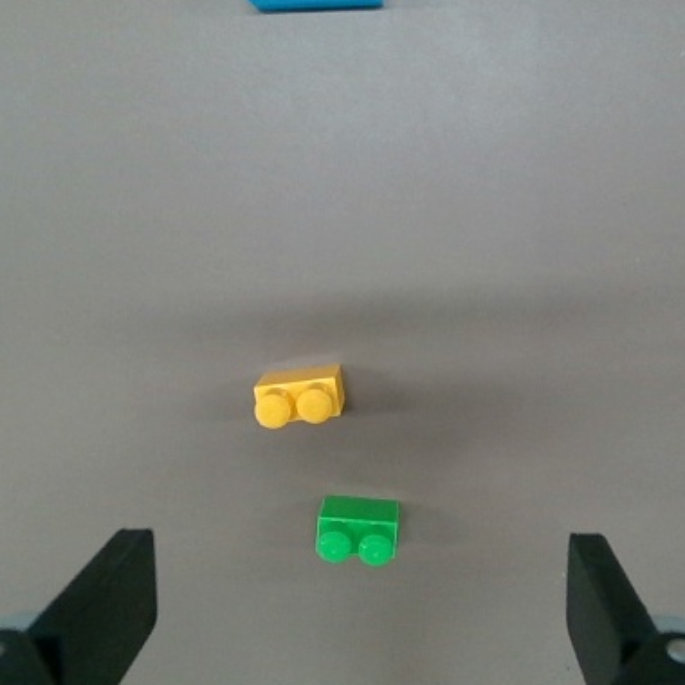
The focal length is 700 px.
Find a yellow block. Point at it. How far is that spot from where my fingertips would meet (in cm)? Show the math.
Where the fingertips would meet: pixel (365, 547), depth: about 16.4 cm
Yellow block: pixel (289, 393), depth: about 52.4 cm
Forward = object depth - fingertip depth = 52.4 - 16.4 = 36.0 cm
Right of the fingertips: about -8.0 cm
Down from the fingertips: about 2.0 cm
Distance = sqrt(forward^2 + right^2 + down^2) = sqrt(36.0^2 + (-8.0)^2 + 2.0^2) = 36.9 cm
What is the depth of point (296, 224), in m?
0.538
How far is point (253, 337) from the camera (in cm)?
55.5
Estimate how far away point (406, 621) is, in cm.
60.1
